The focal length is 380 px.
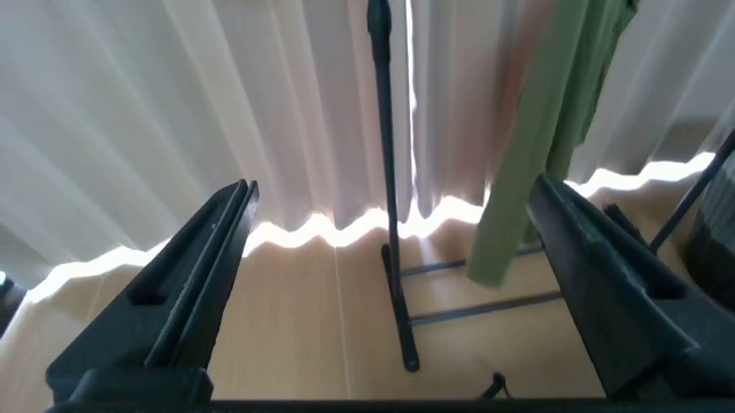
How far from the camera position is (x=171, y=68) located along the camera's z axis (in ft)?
2.657

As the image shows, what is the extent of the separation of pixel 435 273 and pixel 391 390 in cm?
34.7

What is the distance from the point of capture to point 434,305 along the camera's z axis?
103.0 cm

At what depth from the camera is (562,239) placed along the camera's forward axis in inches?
5.29

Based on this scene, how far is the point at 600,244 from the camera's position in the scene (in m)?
0.116

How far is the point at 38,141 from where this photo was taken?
90.6 centimetres

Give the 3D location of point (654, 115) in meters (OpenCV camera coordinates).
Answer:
(0.813, -0.247, 1.039)

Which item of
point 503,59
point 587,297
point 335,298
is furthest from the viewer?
point 335,298

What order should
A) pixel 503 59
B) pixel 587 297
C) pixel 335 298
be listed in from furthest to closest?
1. pixel 335 298
2. pixel 503 59
3. pixel 587 297

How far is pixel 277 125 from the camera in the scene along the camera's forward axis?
93.9 centimetres

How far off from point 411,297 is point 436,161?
0.388m

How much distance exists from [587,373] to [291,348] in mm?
730

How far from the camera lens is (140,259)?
1.271m

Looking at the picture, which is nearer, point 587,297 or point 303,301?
point 587,297

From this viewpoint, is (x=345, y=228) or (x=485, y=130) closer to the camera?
(x=485, y=130)

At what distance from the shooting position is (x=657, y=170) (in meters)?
1.191

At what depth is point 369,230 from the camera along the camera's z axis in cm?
123.1

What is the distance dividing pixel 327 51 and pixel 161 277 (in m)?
0.785

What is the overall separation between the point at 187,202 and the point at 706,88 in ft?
4.743

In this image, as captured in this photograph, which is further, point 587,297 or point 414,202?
point 414,202

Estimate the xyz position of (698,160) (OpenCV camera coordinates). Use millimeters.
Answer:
(1063, -139, 1178)

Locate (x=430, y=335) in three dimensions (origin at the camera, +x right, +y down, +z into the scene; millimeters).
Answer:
(178, 341, 977)

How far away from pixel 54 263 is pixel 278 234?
0.766 m
